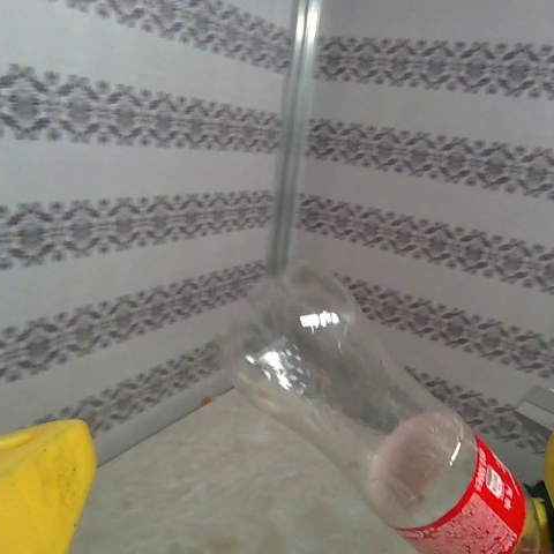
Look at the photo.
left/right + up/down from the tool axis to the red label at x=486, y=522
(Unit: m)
right: 0.074 m, then down: 0.111 m
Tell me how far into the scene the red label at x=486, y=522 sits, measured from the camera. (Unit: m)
0.198 m
